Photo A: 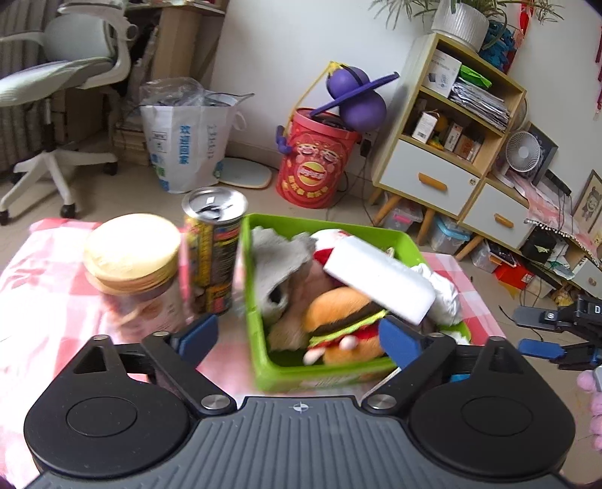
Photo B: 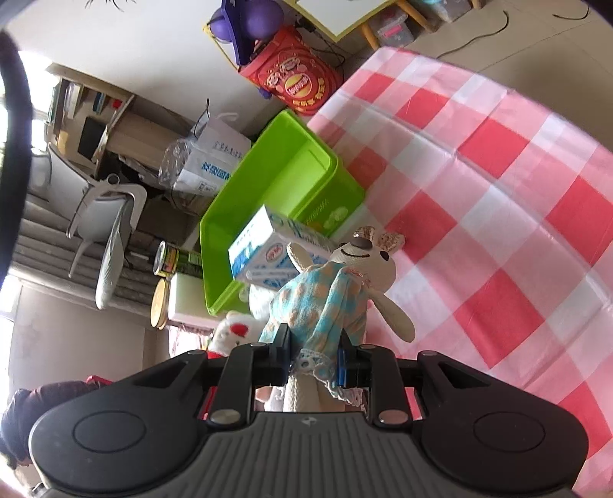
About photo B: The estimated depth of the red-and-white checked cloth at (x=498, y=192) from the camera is 20.1 cm.
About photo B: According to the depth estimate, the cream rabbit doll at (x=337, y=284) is 12.6 cm from the camera.
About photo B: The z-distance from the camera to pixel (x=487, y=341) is 17.9 cm.
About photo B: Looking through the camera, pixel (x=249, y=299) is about 34.0 cm away.
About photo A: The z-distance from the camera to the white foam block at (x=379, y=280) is 23.5 cm.
